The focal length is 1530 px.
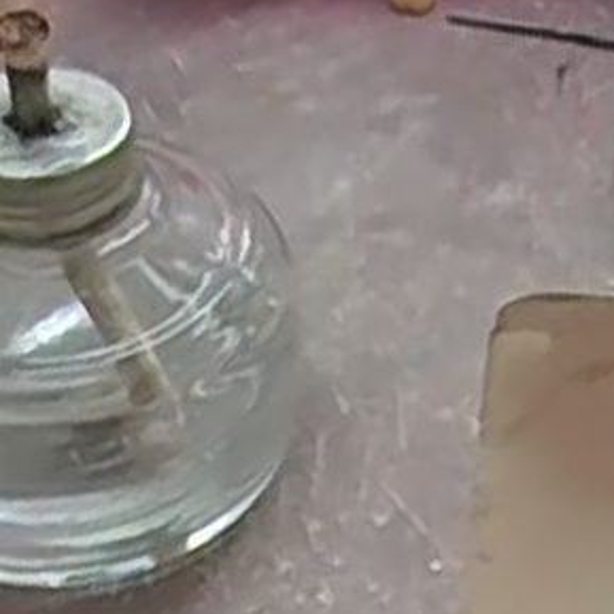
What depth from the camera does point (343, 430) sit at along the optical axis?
0.276 m

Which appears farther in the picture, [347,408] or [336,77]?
[336,77]

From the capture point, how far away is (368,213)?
0.320 metres

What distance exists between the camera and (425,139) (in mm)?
339

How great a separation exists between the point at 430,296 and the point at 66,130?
95 millimetres

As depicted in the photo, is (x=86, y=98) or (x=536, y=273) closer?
(x=86, y=98)

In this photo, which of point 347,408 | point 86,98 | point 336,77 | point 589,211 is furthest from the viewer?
point 336,77

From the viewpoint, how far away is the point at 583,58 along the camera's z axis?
36.0 centimetres

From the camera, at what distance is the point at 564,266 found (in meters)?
0.307

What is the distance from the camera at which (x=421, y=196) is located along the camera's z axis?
0.325 metres

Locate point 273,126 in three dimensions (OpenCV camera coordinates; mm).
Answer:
(-8, -41, 344)

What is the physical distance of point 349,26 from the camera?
37.4 cm

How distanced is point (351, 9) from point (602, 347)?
199 mm

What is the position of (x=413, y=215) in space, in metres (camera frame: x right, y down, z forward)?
(0.022, -0.019, 0.320)

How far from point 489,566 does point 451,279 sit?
0.115 m

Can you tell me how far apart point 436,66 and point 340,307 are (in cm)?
8.5

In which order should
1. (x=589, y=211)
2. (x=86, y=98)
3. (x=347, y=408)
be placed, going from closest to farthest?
(x=86, y=98)
(x=347, y=408)
(x=589, y=211)

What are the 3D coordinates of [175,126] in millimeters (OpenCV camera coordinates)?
(-30, -41, 346)

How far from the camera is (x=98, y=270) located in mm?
240

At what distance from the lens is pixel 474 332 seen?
292 mm

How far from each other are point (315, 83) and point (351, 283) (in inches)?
2.70

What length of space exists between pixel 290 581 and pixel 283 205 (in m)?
0.096

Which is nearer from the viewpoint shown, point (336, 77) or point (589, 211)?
point (589, 211)
